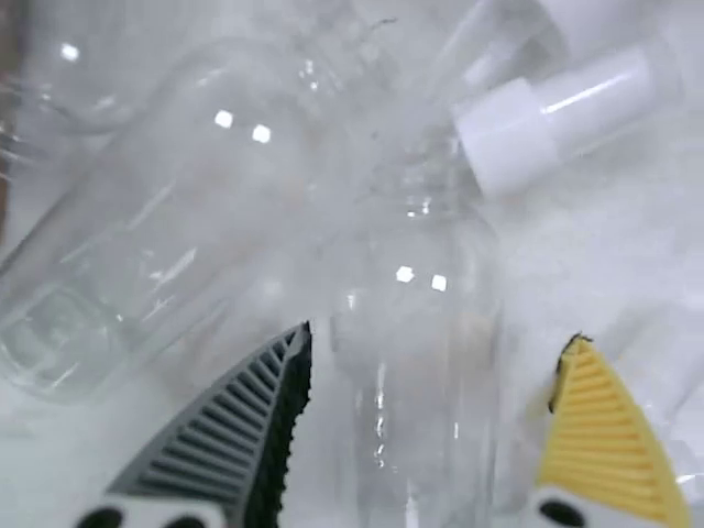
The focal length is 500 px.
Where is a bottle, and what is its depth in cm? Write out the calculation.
Pixel: (211, 178)
Edges: (96, 162), (236, 287)
Span in the image = √((236 - 96)² + (287 - 162)²) = 188 px
Physical span ≈ 5.3 cm
Distance from the camera = focal length × physical span / span in the image = 500 × 5.3 / 188 = 14.1 cm
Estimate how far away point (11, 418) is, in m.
0.182
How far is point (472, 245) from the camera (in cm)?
13.1
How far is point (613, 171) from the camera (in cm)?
12.0
